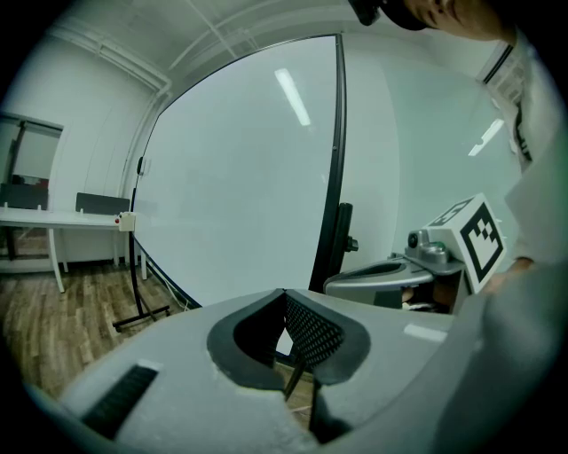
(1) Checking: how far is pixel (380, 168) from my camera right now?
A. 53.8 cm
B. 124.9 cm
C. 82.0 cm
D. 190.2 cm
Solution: A
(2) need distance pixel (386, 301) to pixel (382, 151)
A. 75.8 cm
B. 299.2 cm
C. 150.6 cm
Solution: A
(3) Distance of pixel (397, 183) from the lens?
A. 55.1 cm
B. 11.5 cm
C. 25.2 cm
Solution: A
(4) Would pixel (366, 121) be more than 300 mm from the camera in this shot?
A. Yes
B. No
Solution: A
